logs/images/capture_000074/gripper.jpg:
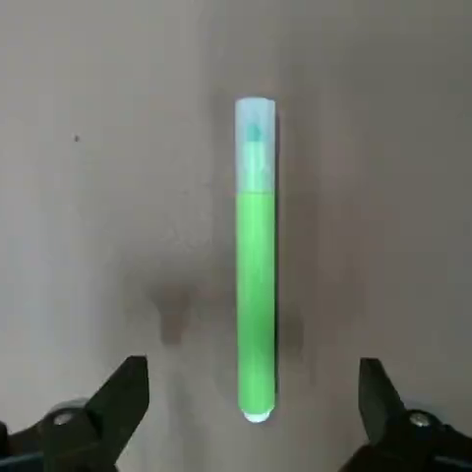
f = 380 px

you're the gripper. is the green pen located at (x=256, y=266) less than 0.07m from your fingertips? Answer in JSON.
{"result": true}
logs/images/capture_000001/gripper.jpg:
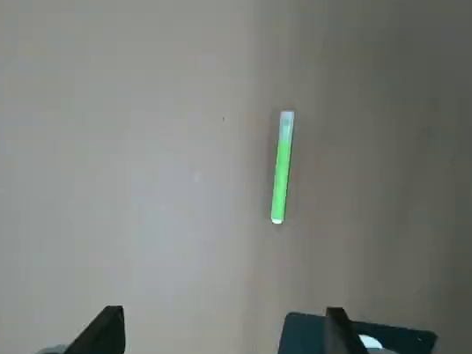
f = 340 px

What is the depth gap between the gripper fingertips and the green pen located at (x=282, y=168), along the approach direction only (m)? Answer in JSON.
{"result_m": 0.257}
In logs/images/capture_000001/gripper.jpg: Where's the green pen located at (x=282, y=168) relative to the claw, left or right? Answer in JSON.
{"result": "right"}
